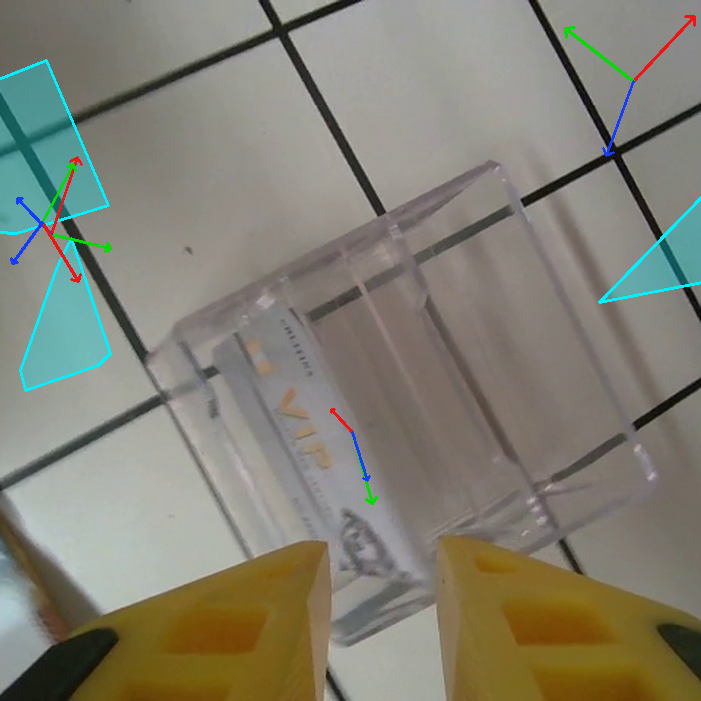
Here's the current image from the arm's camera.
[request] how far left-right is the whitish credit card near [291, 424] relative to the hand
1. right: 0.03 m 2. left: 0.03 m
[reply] 2
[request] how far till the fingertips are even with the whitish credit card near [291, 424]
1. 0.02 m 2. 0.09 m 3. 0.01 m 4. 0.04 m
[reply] 2
